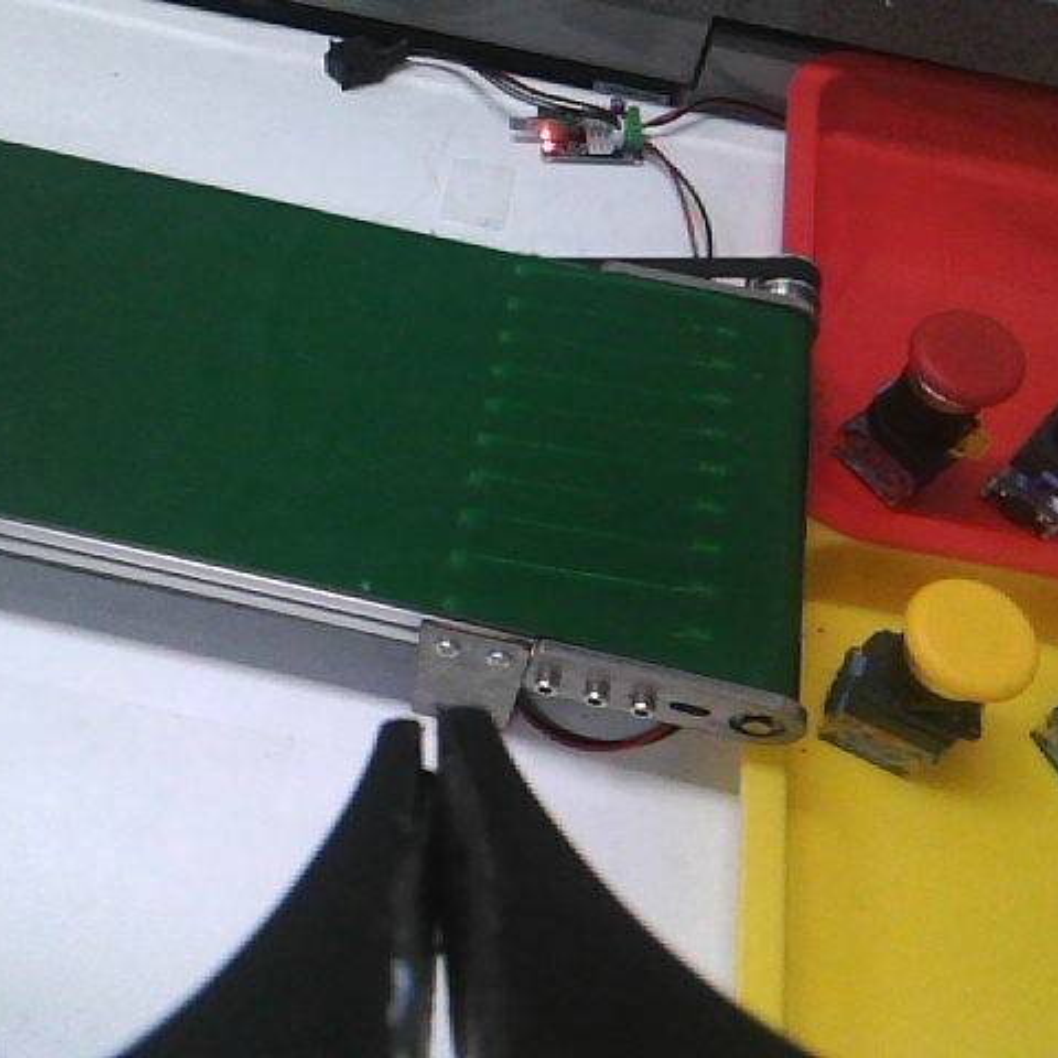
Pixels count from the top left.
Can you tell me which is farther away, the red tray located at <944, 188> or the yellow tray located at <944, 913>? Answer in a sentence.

Comparing how far the red tray located at <944, 188> and the yellow tray located at <944, 913> are from the camera, the farther is the red tray.

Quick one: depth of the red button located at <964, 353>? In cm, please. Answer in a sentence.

The red button located at <964, 353> sits 36.3 cm from the camera.

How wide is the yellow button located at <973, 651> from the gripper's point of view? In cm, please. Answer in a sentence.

The width of the yellow button located at <973, 651> is 3.6 cm.

